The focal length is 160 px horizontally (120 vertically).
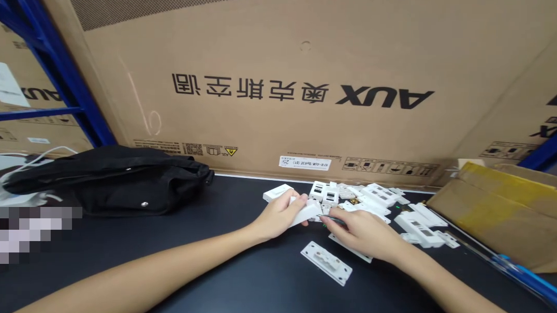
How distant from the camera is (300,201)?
28.8cm

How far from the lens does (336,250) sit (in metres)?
0.303

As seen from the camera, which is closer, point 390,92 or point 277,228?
point 277,228

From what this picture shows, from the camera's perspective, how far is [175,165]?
342mm

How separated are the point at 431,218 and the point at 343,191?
0.661 ft

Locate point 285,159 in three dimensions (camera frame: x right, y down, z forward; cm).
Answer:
(1.8, 1.3, 46.8)

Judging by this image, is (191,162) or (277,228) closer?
(277,228)

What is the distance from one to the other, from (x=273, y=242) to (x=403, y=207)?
14.29 inches

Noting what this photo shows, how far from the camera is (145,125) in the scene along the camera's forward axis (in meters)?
0.424

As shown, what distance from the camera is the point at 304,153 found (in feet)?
1.507

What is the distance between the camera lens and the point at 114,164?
312 millimetres

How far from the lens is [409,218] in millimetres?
370

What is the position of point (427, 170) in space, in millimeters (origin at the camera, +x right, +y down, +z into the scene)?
(418, 51, 483)

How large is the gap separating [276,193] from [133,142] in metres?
0.447

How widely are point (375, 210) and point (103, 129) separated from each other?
752 millimetres

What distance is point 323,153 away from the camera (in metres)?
0.458

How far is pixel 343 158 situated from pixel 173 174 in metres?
0.419

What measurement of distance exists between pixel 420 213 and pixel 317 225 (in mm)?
271

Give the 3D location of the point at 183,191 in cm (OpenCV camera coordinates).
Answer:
(-19.6, 9.4, 32.8)

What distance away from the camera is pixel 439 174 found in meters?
0.495
